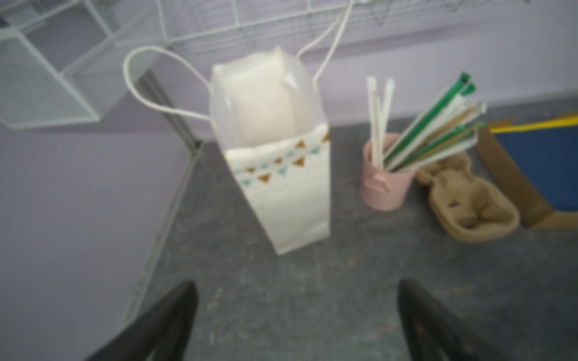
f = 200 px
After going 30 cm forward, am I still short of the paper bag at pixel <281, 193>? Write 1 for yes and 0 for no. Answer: 0
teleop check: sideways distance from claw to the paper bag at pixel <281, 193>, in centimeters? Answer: 1.1 left
